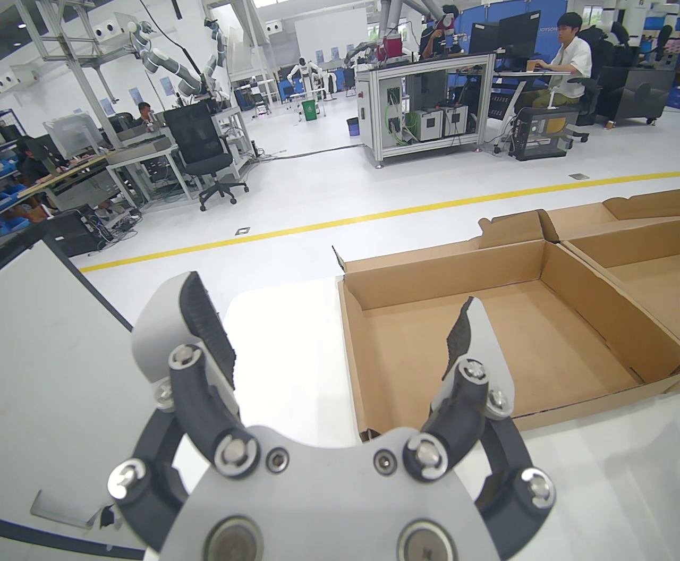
(1) What's the camera depth reading for the surface at (x=264, y=58) (cm)? Format: JSON
Solution: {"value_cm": 525}
(2) What's the camera depth reading for the surface at (x=93, y=349) (cm)? Format: JSON
Solution: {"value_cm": 44}
(3) What's the camera depth reading for the surface at (x=109, y=294) (cm)? Format: JSON
Solution: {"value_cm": 190}
(4) What's the camera depth reading for the surface at (x=566, y=414) (cm)? Format: JSON
Solution: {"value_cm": 22}
(5) What's the camera depth reading for the surface at (x=315, y=141) (cm)? Format: JSON
Solution: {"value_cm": 406}
(6) What's the camera depth reading for the surface at (x=525, y=399) (cm)? Format: JSON
Solution: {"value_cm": 26}
(7) What is the distance between the camera and the surface at (x=486, y=116) (cm)? Format: JSON
Solution: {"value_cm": 261}
(8) How far is the surface at (x=525, y=399) located from the surface at (x=315, y=141) (cm)? Format: JSON
Solution: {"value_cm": 454}
